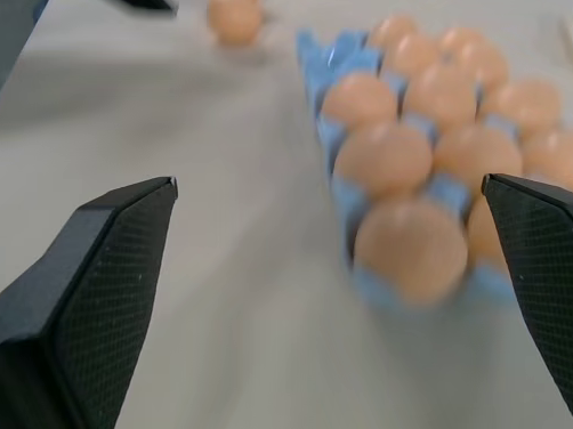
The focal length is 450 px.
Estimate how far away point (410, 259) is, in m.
0.160
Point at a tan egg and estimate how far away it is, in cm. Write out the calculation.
Position in the image: (411, 241)
Endpoints: (371, 211), (458, 283)
Apparent span = √((458 - 371)² + (283 - 211)²) = 113 px
Real span ≈ 4.0 cm
Depth = focal length × real span / apparent span = 450 × 4.0 / 113 = 15.9 cm
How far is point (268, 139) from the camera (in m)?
0.270
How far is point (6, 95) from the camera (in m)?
0.279
